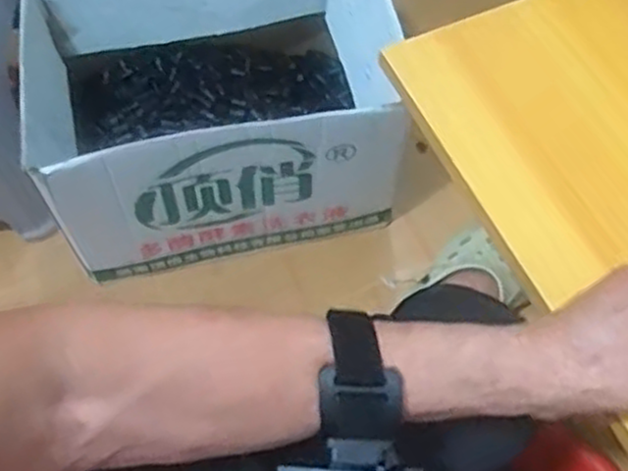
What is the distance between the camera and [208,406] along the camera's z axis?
1.097ft

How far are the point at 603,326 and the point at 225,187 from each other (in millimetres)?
533

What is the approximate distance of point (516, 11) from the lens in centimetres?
50.4

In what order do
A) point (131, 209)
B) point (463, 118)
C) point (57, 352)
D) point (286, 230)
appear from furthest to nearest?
1. point (286, 230)
2. point (131, 209)
3. point (463, 118)
4. point (57, 352)

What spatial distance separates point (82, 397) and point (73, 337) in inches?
1.01

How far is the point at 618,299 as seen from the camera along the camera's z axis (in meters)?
0.35

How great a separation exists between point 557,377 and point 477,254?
59.5cm

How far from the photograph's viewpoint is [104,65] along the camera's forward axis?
0.94 meters

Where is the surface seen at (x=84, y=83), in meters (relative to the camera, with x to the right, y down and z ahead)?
(-0.302, -0.200, 0.959)

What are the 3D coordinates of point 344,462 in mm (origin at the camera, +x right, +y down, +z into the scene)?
(13, 102, 363)

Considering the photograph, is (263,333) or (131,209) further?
(131,209)

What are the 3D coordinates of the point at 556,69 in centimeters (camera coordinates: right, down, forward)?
(16.2, -11.3, 51.0)

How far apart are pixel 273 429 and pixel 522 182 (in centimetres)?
26.7

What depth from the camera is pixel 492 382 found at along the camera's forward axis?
1.135 ft

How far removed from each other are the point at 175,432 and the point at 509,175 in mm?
296

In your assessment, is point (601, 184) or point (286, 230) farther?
point (286, 230)

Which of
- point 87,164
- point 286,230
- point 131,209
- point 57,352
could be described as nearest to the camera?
point 57,352

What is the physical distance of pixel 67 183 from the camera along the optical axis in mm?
737

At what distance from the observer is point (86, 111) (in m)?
0.94

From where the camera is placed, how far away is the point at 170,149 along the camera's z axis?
73.5 cm

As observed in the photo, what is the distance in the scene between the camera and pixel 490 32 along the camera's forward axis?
498 millimetres

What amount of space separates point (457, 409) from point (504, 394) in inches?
0.87

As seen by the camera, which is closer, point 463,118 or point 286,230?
point 463,118
